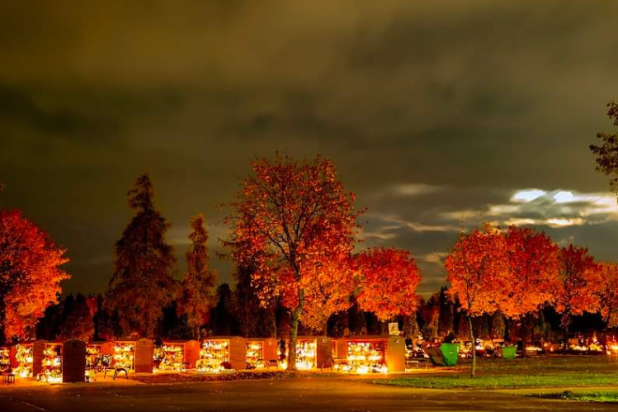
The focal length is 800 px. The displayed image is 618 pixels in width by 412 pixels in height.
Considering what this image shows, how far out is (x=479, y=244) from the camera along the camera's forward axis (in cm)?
4182

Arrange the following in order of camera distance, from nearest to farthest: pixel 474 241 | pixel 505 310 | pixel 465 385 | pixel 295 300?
pixel 465 385, pixel 474 241, pixel 295 300, pixel 505 310

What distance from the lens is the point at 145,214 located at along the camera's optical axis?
6807 centimetres

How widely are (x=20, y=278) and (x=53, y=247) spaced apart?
4.43 m

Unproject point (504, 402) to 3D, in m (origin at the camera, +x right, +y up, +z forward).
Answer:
(5.86, -5.89, 23.75)

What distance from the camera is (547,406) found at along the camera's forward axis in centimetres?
2228

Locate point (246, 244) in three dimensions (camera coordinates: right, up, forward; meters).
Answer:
(-3.57, -2.22, 46.02)

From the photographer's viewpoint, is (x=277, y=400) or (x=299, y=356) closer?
(x=277, y=400)

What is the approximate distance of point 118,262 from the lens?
6810cm

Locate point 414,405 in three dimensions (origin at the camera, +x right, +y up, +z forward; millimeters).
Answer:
(3081, -5829, 23240)

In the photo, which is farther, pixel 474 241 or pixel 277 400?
pixel 474 241

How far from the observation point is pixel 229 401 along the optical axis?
83.7 feet

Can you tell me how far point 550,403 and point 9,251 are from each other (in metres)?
46.5

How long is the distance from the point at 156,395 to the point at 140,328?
136 feet

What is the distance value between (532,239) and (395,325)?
32746 mm

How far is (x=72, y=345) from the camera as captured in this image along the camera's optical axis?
127ft

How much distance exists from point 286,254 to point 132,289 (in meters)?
25.2

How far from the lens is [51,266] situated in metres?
61.2

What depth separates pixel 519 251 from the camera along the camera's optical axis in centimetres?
7639

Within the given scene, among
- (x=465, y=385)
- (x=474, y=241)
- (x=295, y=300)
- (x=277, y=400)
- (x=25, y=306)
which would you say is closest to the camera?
(x=277, y=400)

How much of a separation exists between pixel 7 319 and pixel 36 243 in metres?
5.92

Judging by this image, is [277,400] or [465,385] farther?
[465,385]

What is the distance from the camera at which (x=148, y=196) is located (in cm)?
6790
